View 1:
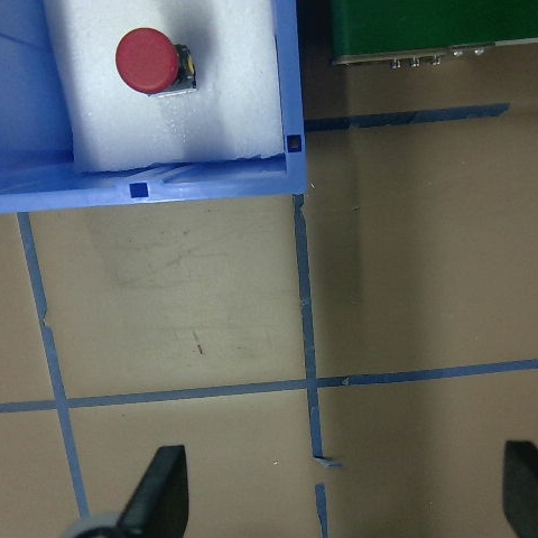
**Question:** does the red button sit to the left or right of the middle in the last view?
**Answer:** Left

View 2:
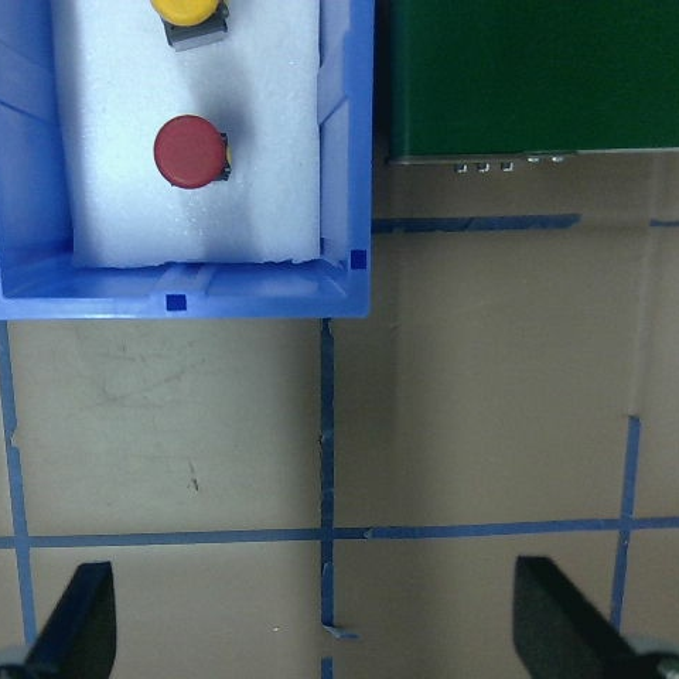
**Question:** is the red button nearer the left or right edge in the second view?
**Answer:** Left

